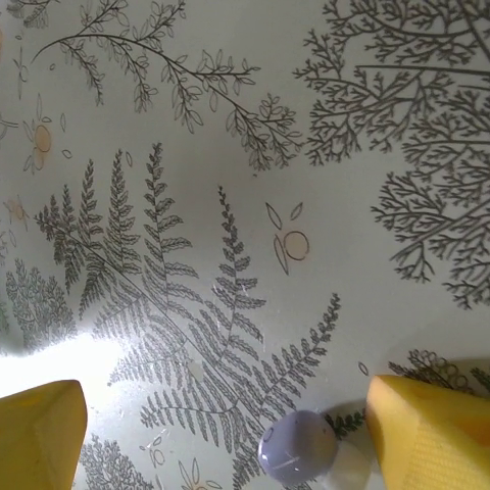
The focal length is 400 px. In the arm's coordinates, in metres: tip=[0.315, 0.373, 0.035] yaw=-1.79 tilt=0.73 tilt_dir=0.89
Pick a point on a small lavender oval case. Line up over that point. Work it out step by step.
Small lavender oval case: pixel (297, 448)
Spot straight below the gripper: (276, 363)
Error right in the picture ≈ 0.013 m
Error up in the picture ≈ -0.013 m
Picture right, in the arm's axes = (cos(yaw), sin(yaw)) = (cos(-1.79), sin(-1.79)) = (-0.217, -0.976)
Picture up, in the arm's axes = (-sin(yaw), cos(yaw)) = (0.976, -0.217)
Move = error right * picture right + error up * picture up = 0.013 * (-0.217, -0.976) + (-0.013) * (0.976, -0.217) = (-0.016, -0.010) m
Goal = tip + move = (0.315, 0.373) + (-0.016, -0.010) = (0.299, 0.363) m
Length of the move = sqrt((-0.016)^2 + (-0.010)^2) = 0.019 m
Lined up before the move (within 0.02 m)? 0.019 < 0.02, so yes
